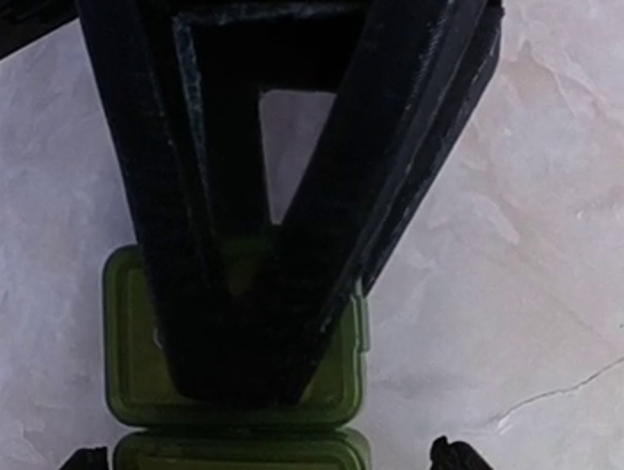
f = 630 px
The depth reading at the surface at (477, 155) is 7.0 inches.
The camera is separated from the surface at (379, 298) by 7.1 inches.
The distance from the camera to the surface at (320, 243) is 3.2 inches.
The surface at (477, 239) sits 6.8 inches from the camera.
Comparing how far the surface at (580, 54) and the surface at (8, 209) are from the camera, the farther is the surface at (8, 209).
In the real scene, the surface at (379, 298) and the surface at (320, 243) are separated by 4.0 inches, point to point.
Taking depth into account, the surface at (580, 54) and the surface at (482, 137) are 1.6 inches apart.
